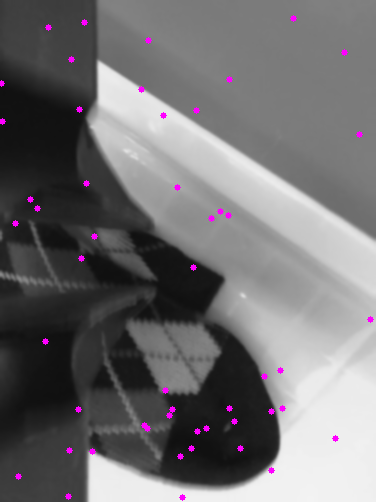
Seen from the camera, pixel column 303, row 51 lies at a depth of 130 mm.
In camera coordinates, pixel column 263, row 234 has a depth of 139 mm.
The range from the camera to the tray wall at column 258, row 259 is 141 mm.
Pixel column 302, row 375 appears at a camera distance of 142 mm.
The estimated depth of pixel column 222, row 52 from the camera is 138 mm.
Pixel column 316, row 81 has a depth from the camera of 130 mm.
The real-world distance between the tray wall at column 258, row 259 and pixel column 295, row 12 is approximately 107 mm.
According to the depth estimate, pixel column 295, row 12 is 129 mm from the camera.
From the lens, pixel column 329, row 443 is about 143 mm away.
